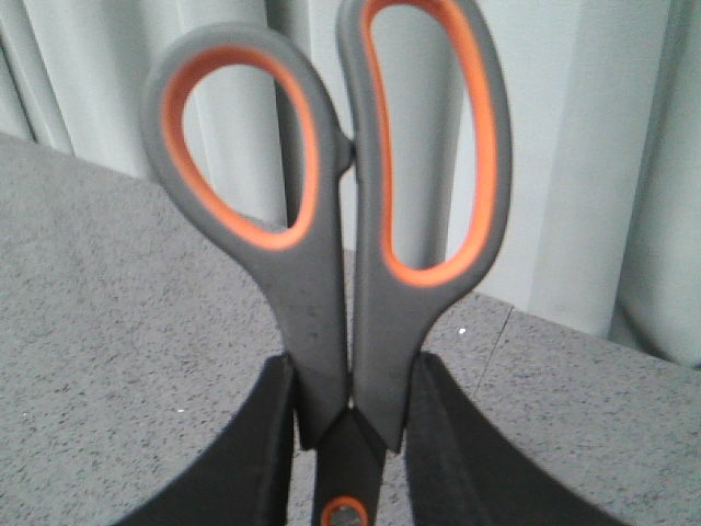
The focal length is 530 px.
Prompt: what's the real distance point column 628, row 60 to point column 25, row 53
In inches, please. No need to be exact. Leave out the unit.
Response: 21

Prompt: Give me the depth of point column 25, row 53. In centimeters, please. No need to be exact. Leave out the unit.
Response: 53

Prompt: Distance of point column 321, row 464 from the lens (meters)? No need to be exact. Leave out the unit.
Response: 0.11

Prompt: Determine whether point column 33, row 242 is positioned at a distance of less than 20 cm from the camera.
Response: Nope

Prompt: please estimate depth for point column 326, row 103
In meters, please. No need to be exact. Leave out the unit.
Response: 0.11

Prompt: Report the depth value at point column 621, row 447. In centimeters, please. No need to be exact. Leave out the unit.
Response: 31

